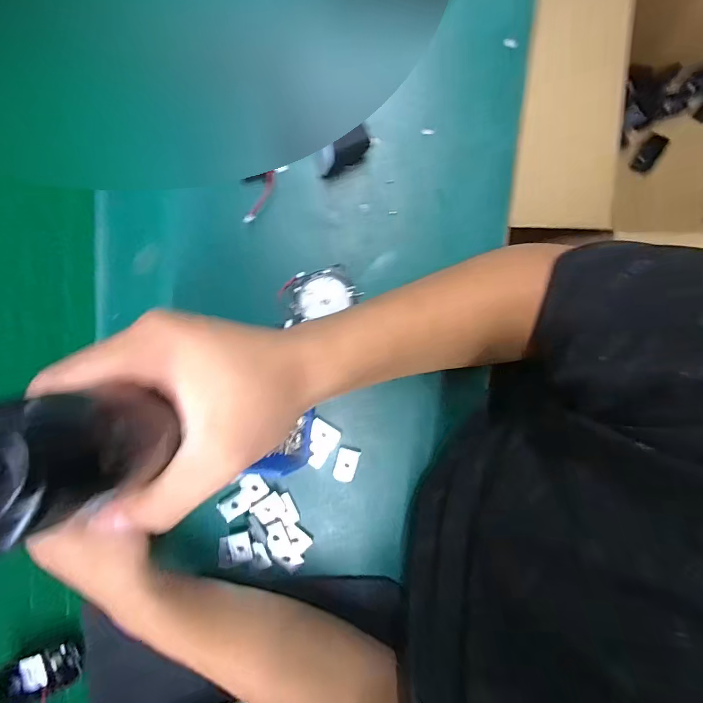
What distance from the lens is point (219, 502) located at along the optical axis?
38.7cm

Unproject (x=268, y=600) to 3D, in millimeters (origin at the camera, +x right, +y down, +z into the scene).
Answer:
(-76, 230, 391)

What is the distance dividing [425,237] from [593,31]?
340 millimetres

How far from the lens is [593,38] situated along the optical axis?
448 millimetres

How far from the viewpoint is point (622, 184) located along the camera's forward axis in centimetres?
85.7

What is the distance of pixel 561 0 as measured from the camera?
17.92 inches

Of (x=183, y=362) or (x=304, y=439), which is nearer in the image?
(x=183, y=362)

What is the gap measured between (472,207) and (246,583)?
15.53 inches

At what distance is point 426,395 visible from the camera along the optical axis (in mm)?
381

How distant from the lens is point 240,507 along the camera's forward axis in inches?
15.25

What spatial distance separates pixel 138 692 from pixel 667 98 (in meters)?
1.224

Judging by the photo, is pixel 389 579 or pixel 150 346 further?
pixel 389 579

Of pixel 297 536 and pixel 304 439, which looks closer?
pixel 304 439

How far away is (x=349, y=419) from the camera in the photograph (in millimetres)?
386

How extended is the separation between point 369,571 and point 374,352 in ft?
0.894

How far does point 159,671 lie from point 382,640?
21.9cm

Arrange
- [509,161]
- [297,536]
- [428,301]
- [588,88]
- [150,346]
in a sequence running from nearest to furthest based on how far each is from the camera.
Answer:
[150,346] → [428,301] → [509,161] → [297,536] → [588,88]

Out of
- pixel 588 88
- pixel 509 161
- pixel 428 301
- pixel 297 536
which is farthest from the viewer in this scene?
pixel 588 88

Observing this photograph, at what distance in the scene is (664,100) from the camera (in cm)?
78.9

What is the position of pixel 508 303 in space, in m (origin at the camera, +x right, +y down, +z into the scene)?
(0.100, -0.030, 0.260)

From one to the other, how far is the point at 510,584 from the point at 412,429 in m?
0.182

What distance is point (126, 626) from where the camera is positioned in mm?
331

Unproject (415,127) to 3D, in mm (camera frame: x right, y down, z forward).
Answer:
(54, -188, 340)
